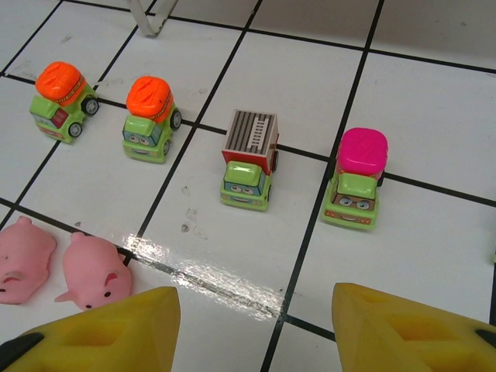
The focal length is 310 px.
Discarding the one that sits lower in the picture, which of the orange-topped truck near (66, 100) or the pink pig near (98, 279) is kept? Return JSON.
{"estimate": "the orange-topped truck"}
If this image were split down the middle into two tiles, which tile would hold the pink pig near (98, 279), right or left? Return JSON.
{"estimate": "left"}
